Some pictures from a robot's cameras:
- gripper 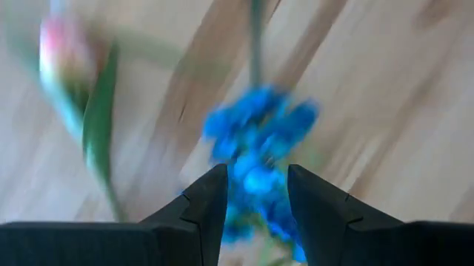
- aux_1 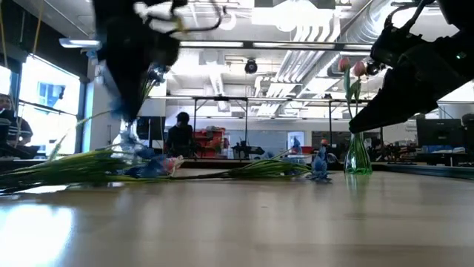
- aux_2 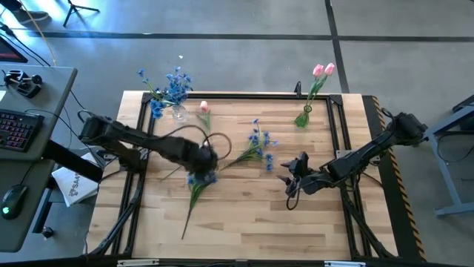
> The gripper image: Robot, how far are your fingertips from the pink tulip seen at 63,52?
Around 0.177 m
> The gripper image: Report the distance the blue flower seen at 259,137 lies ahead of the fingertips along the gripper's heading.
Around 0.068 m
